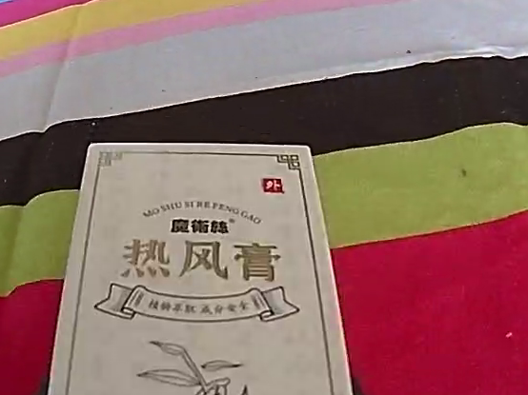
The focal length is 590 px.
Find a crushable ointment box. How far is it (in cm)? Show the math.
Pixel: (200, 350)
Opposite edges: (49, 379), (349, 379)
Size in pixels = 349 - 49 = 300 px
Physical size ≈ 5.0 cm
Distance = focal length × physical size / size in pixels = 590 × 5.0 / 300 = 9.8 cm
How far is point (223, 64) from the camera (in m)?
0.251
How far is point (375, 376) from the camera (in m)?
0.146
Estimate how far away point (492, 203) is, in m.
0.171
